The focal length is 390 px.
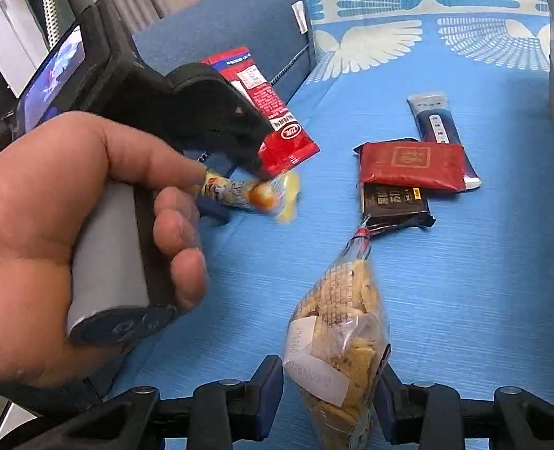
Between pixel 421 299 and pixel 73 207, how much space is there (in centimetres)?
18.9

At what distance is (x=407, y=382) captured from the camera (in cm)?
18.3

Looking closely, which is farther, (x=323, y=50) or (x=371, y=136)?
(x=323, y=50)

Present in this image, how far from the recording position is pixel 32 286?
0.335 feet

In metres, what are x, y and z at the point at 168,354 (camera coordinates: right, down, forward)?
(-0.079, 0.090, 0.261)

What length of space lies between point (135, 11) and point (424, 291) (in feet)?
3.10

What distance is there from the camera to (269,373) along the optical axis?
112 mm

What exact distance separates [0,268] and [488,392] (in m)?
0.21

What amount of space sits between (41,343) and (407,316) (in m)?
0.19

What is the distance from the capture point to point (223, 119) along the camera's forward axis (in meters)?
0.23

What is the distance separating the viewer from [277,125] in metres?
0.36

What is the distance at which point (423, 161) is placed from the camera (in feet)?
0.89

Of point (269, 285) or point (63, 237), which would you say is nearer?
point (63, 237)

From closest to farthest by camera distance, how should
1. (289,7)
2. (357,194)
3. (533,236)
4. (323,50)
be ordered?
(533,236) → (357,194) → (289,7) → (323,50)

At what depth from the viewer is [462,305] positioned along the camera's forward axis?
0.20 meters

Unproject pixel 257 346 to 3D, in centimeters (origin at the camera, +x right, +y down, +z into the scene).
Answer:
(-1.3, 7.5, 23.7)

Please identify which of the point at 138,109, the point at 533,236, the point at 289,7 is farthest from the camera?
the point at 289,7

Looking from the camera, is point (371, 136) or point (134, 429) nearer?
point (134, 429)

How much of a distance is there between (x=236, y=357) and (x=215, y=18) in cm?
38.4

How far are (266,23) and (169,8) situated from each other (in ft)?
2.03

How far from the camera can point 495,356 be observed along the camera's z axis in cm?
17.3

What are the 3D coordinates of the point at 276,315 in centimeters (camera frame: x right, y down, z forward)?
(-0.1, 5.8, 25.0)

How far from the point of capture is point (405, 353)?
7.73 inches
